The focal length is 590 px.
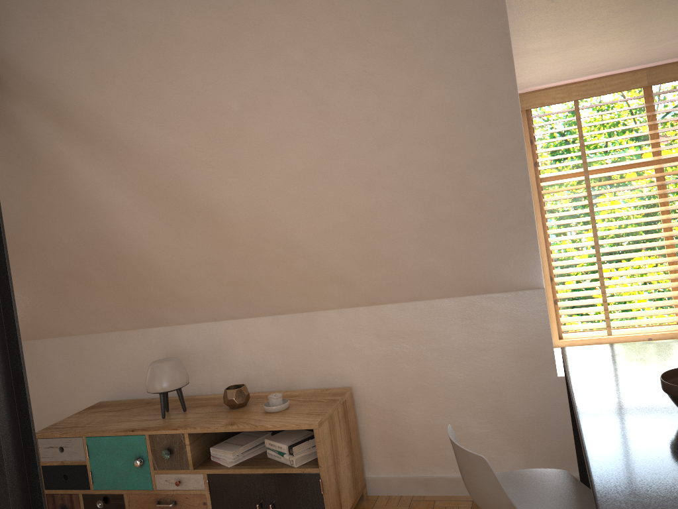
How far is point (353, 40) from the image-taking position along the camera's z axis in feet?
6.35

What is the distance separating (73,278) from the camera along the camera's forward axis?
11.0 ft

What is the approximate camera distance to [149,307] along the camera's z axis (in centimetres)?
356

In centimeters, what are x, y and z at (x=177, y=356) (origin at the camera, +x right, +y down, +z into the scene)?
(-102, 81, 373)

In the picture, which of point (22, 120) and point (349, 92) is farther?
point (22, 120)

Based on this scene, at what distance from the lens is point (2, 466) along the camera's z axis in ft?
6.42

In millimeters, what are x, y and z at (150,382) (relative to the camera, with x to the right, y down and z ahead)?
(-1042, 843, 3244)

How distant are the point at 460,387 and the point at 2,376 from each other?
2.19 metres

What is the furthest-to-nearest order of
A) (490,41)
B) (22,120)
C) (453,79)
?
(22,120), (453,79), (490,41)

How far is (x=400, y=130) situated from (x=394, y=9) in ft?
1.68

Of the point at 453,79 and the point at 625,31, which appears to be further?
the point at 625,31

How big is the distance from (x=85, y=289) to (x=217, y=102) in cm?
182

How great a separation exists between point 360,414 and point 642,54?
2446 mm

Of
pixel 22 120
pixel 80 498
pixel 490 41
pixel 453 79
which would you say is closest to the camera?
pixel 490 41

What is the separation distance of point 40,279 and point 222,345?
43.8 inches

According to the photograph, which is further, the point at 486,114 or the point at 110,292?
the point at 110,292

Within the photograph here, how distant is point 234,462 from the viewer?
9.94 feet

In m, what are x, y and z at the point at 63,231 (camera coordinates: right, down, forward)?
(-1.39, 0.01, 2.97)

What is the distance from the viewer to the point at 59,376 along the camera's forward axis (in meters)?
4.02

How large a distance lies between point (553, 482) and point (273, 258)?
1.65m

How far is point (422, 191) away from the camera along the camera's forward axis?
250 centimetres

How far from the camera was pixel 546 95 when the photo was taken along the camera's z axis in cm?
347

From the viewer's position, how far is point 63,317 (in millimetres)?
3762
